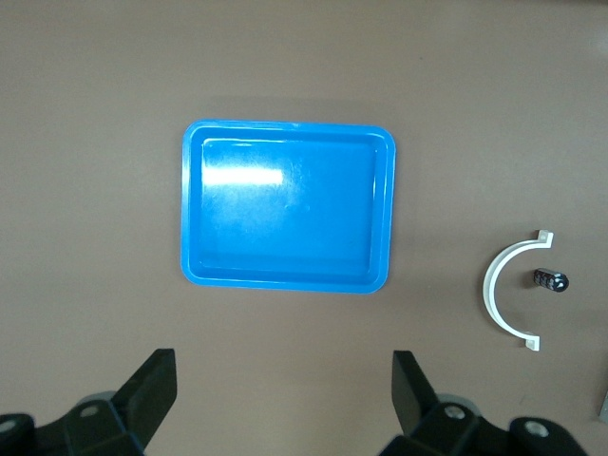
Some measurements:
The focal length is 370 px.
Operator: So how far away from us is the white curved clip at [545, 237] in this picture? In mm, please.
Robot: 585 mm
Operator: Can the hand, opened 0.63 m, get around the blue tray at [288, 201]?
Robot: Yes
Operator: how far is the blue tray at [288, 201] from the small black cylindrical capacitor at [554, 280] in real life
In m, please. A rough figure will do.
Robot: 0.43 m
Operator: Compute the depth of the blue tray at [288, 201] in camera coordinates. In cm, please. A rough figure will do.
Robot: 61 cm
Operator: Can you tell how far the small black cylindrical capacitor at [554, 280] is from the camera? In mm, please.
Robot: 565 mm
